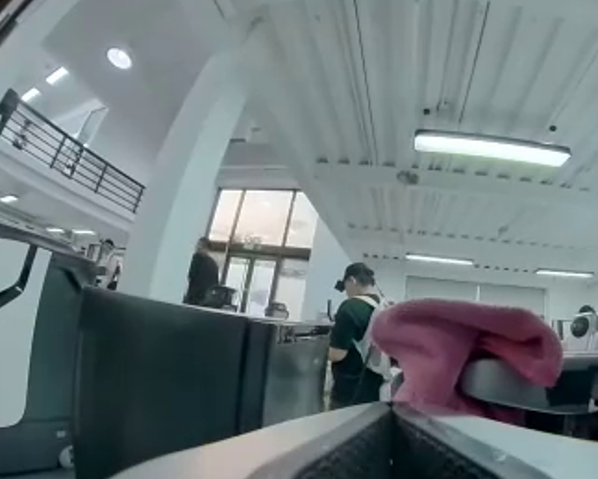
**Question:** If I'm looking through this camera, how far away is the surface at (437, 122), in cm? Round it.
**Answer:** 213

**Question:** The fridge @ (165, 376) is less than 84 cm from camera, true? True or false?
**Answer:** true

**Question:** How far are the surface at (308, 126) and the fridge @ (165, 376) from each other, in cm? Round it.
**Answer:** 264

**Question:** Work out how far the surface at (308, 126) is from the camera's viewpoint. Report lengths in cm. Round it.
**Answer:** 269

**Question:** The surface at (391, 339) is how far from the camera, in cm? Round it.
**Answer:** 15

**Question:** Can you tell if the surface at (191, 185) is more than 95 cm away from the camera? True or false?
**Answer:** true

